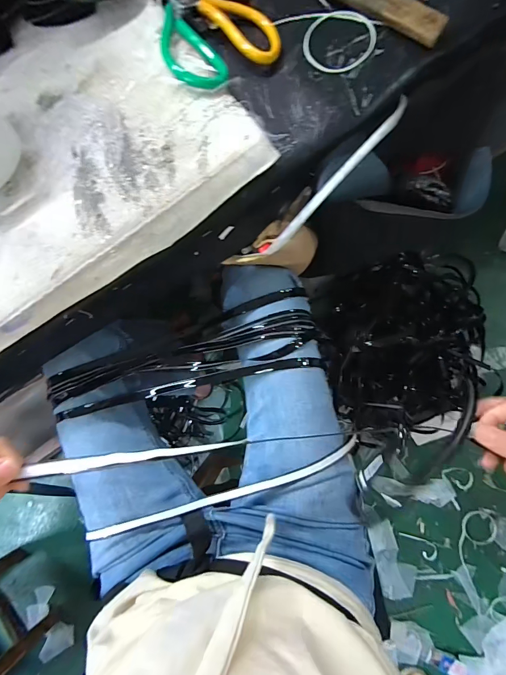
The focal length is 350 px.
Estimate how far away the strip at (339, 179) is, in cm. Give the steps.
Edge pixels: (406, 102), (269, 254)
Real span ≈ 21.7 cm
Apparent span = √((406 - 269)² + (254 - 102)²) = 205 px
Distance = focal length × real span / apparent span = 350 × 21.7 / 205 = 37.0 cm
